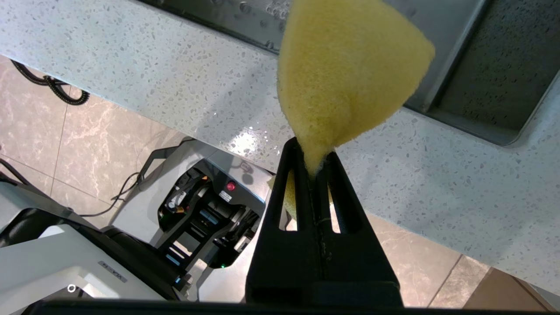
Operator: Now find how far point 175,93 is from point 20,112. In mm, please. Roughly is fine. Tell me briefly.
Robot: The distance is about 1575 millimetres.
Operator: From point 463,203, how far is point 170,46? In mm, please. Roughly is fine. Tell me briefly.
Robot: Looks like 309 millimetres.
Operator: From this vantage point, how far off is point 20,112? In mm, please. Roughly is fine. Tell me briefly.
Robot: It's 1341 millimetres away.
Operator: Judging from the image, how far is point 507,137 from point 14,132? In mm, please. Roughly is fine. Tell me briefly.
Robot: Approximately 1894 millimetres.
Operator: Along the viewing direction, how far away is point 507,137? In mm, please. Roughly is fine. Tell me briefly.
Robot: About 256 millimetres from the camera.
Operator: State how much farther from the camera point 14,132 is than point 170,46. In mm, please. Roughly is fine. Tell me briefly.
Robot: 1107 millimetres behind.
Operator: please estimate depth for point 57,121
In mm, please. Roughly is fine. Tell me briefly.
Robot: It's roughly 1322 millimetres from the lens.
